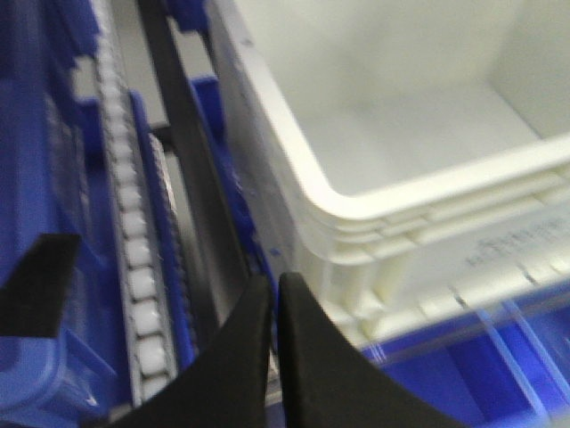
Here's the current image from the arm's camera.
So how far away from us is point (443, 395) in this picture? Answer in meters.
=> About 0.715 m from the camera.
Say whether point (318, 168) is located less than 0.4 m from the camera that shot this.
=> Yes
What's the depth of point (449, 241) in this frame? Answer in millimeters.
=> I'd estimate 281 mm.
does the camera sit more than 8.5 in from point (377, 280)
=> Yes
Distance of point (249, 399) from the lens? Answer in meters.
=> Somewhere near 0.065 m.
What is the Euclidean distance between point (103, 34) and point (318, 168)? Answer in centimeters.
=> roughly 58.2 cm
